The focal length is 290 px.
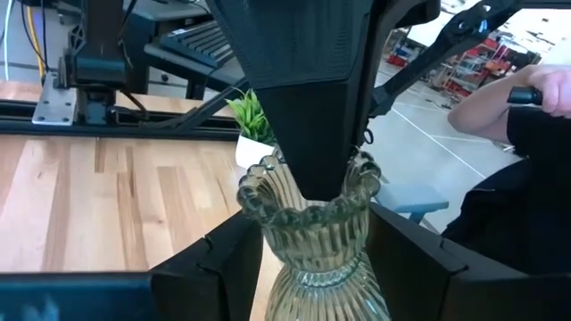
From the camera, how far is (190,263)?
0.061 metres

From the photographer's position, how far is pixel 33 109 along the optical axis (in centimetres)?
46.4

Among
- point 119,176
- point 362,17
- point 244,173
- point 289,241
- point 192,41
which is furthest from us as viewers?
point 192,41

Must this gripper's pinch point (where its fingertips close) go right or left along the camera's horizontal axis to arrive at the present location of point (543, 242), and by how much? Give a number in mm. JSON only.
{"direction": "right", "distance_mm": 543}

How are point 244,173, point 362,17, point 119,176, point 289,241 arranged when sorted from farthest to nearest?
point 244,173
point 119,176
point 289,241
point 362,17

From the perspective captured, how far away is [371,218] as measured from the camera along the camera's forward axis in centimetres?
9.6

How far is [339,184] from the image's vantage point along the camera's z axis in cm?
8.7

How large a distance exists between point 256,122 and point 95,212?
0.269 meters

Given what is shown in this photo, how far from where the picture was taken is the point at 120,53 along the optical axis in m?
0.421

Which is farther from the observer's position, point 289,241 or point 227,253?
point 289,241

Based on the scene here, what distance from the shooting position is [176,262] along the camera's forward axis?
6.2 centimetres

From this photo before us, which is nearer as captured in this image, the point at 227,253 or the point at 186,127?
the point at 227,253

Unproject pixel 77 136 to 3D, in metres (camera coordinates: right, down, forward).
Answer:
(-0.346, -0.043, 0.469)

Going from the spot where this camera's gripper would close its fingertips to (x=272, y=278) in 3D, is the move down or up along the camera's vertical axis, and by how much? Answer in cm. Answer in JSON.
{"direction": "down", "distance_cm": 13.3}

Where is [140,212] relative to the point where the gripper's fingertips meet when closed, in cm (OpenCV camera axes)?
(-21.2, 4.9, 28.3)

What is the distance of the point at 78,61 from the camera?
397mm

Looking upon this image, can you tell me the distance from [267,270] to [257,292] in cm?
3.4

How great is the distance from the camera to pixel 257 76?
7.9 cm

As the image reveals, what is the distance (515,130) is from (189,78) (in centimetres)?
79.3

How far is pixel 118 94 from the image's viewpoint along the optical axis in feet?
1.866

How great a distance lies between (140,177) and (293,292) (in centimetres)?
41.1

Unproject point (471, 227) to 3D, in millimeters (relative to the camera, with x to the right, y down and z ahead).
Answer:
(526, 186, 821)

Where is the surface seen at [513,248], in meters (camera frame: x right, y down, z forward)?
(0.532, 0.202, 0.675)

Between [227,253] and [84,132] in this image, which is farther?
[84,132]

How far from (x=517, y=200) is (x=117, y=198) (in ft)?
2.847

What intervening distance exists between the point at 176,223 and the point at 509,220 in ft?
2.528

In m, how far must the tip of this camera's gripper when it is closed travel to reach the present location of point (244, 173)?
0.439
